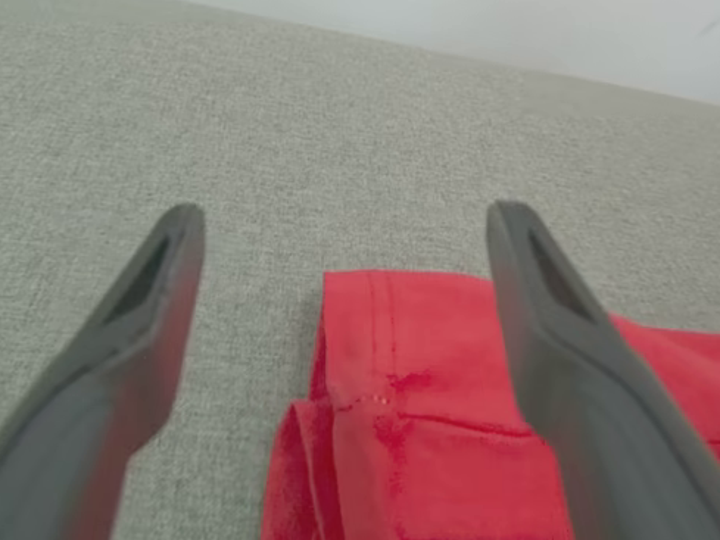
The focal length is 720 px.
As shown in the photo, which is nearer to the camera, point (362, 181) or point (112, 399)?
point (112, 399)

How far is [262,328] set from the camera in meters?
0.200

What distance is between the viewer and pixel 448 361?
0.176 meters

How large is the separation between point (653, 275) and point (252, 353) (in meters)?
0.143

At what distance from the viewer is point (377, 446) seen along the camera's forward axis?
15.7 centimetres

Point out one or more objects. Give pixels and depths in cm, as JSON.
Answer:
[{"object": "hem", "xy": [365, 380], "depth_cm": 16.6}]

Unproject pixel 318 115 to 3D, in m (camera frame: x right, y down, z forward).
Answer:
(-0.017, -0.062, 0.284)

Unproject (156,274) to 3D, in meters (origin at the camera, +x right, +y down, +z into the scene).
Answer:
(-0.026, 0.001, 0.092)

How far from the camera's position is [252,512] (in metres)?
0.166

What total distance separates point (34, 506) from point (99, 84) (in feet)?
0.768

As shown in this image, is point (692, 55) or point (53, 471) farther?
point (692, 55)

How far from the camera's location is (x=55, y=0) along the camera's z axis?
1.064 feet

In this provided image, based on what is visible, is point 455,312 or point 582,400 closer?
point 582,400

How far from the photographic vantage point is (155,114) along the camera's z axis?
261 mm

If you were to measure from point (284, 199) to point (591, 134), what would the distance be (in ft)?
0.534

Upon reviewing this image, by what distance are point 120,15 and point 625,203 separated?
242mm

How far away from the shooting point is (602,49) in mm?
549

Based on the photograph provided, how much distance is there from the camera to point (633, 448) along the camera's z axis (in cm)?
7.2
